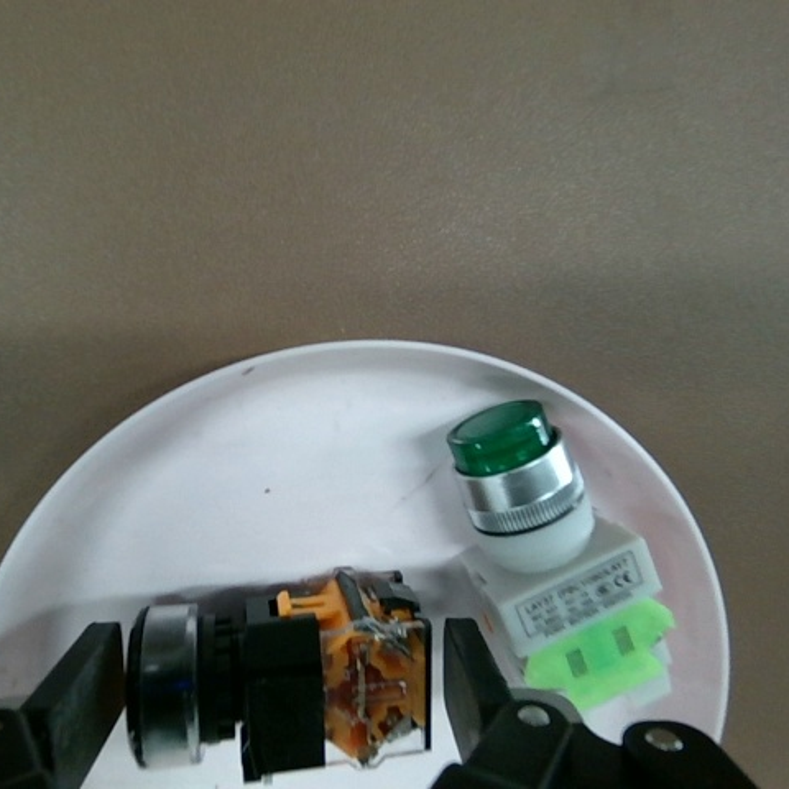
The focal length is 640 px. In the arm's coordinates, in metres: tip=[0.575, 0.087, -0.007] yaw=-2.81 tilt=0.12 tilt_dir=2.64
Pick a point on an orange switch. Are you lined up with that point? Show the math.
Orange switch: at (288, 687)
Going straight down, the gripper lands at: (285, 642)
Error right in the image ≈ 0.000 m
Error up in the image ≈ 0.004 m
Image right, in the arm's axes = (cos(yaw), sin(yaw)) = (cos(-2.81), sin(-2.81)) = (-0.946, -0.326)
Image up, in the arm's axes = (-sin(yaw), cos(yaw)) = (0.326, -0.946)
Move = error right × image right + error up × image up = 0.000 × (-0.946, -0.326) + 0.004 × (0.326, -0.946) = (0.001, -0.004) m
Target = tip + move = (0.575, 0.087) + (0.001, -0.004) = (0.576, 0.083) m
Distance to move = √(0.001² + (-0.004)²) = 0.004 m
Lined up (within 0.02 m)? 0.004 < 0.02, so yes
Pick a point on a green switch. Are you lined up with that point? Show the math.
Green switch: at (543, 551)
Going straight down, the gripper lands at: (285, 642)
Error right in the image ≈ 0.058 m
Error up in the image ≈ 0.031 m
Image right, in the arm's axes = (cos(yaw), sin(yaw)) = (cos(-2.81), sin(-2.81)) = (-0.946, -0.326)
Image up, in the arm's axes = (-sin(yaw), cos(yaw)) = (0.326, -0.946)
Move = error right × image right + error up × image up = 0.058 × (-0.946, -0.326) + 0.031 × (0.326, -0.946) = (-0.045, -0.048) m
Target = tip + move = (0.575, 0.087) + (-0.045, -0.048) = (0.530, 0.039) m
Distance to move = √((-0.045)² + (-0.048)²) = 0.066 m
Lined up (within 0.02 m)? 0.066 ≥ 0.02, so no
